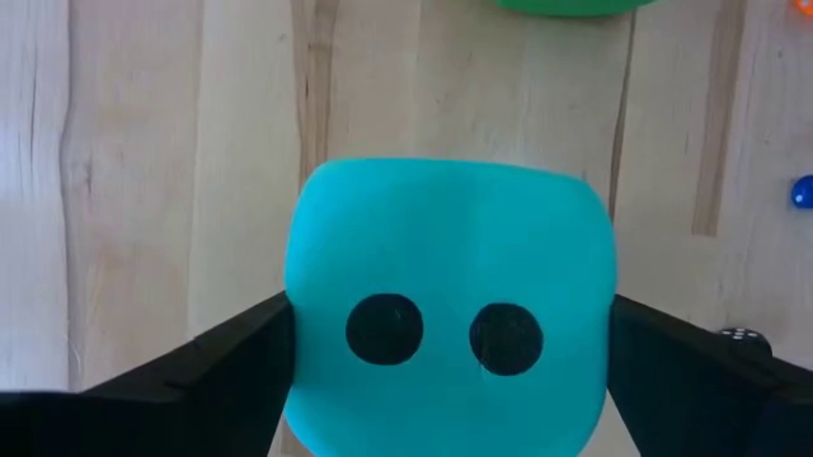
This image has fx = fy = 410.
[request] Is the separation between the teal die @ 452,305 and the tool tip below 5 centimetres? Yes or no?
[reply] yes
